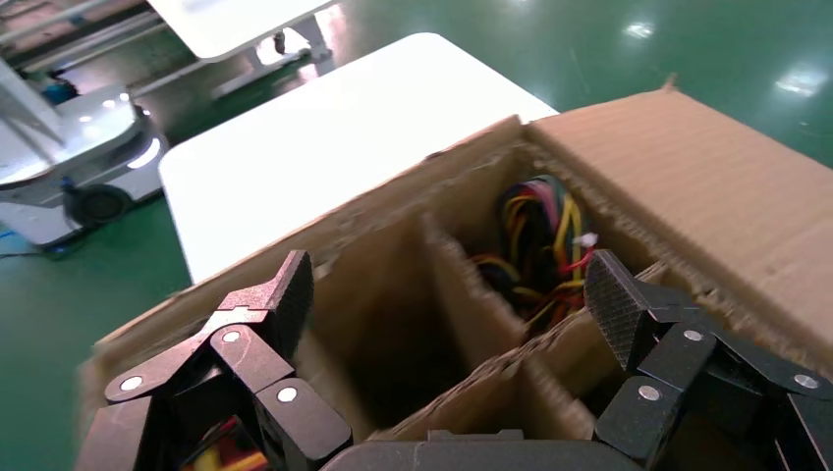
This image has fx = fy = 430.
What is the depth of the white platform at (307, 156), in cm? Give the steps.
Physical span ~ 59.7 cm
Endpoints: (174, 220), (491, 69)
Span in pixels = sqrt((491 - 174)**2 + (220 - 69)**2) = 351 px
Depth = focal length * physical span / span in pixels = 430 * 59.7 / 351 = 73.1 cm
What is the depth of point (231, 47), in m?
0.968
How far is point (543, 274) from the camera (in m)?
0.261
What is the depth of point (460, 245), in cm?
28.6
